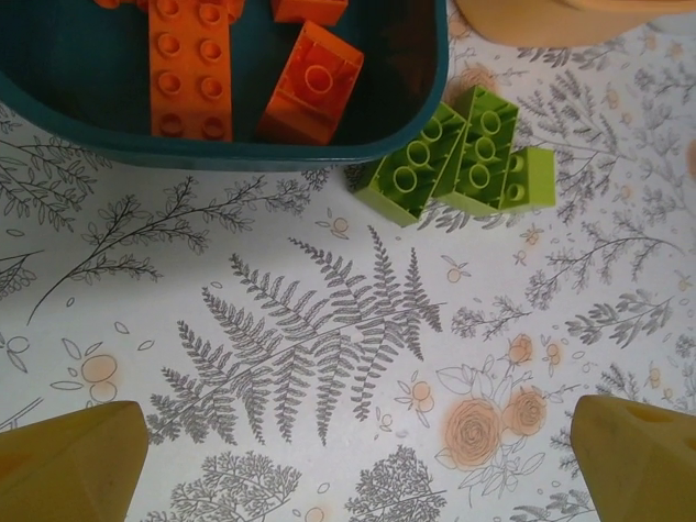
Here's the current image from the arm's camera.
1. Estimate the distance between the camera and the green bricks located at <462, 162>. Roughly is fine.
From where the picture was taken, the green bricks located at <462, 162> are about 9 inches away.
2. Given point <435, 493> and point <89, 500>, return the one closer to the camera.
Of point <435, 493> and point <89, 500>, the lower depth value goes to point <89, 500>.
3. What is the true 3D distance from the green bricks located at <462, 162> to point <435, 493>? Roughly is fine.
The green bricks located at <462, 162> and point <435, 493> sit about 7 inches from each other.
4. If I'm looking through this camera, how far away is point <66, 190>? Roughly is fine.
The depth of point <66, 190> is 7 inches.
